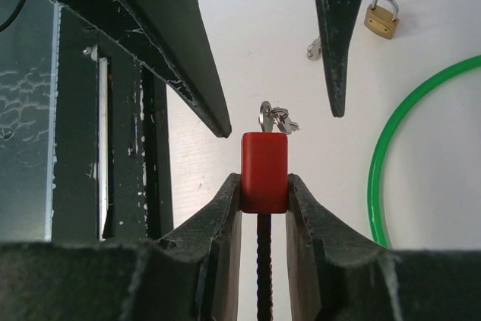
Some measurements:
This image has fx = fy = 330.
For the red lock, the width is 0.017 m.
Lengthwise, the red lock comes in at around 0.030 m.
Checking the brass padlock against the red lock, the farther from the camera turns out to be the brass padlock.
